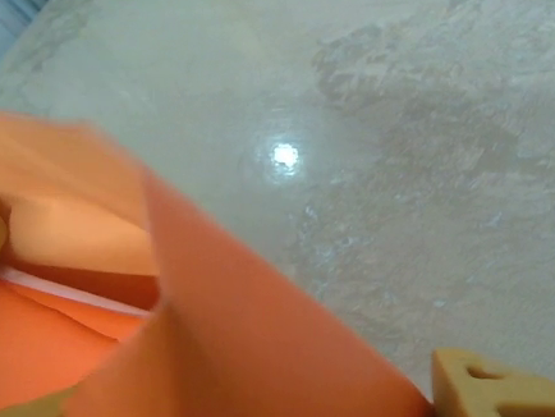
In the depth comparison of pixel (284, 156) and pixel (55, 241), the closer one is pixel (55, 241).
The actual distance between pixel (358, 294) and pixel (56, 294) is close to 15.2 centimeters.
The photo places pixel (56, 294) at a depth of 15.5 centimeters.
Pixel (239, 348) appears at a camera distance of 6.3 centimeters.
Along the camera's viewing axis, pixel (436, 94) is 30.8 centimeters out.
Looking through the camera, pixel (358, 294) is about 26.1 centimeters away.
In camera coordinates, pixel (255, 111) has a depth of 37.5 centimeters.
